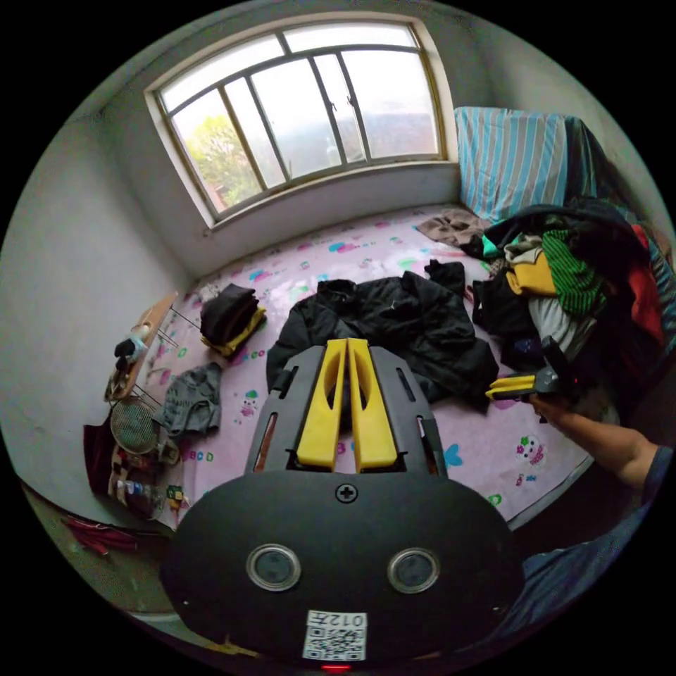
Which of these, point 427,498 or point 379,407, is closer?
point 427,498

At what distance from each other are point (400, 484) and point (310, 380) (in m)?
0.058

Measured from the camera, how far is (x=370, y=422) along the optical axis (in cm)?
7.4

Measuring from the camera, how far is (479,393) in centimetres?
48.5

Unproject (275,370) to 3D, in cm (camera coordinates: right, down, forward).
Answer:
(-24.0, 9.6, 70.3)

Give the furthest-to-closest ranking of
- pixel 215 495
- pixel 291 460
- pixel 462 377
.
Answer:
pixel 462 377 > pixel 291 460 > pixel 215 495

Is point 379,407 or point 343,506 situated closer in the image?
point 343,506

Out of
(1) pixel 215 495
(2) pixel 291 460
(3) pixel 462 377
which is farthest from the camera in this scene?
(3) pixel 462 377

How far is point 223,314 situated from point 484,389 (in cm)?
103.7

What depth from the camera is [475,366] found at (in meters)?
0.505

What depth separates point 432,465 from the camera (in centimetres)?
6.0

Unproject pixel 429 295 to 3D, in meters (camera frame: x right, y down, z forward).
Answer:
(0.332, -0.182, 0.691)

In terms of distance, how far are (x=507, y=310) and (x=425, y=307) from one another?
0.301 metres

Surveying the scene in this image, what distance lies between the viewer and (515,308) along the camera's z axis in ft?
1.706

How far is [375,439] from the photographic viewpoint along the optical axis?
0.223 feet

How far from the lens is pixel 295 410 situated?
0.077 metres

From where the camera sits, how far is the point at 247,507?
0.134 feet

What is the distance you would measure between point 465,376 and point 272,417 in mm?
589

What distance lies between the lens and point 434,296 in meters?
0.688

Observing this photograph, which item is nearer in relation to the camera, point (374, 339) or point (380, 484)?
point (380, 484)

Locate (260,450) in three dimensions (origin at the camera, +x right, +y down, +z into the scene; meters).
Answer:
(-0.030, 0.040, 0.064)

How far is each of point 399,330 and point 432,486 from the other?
646 millimetres

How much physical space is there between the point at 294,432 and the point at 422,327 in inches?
26.39
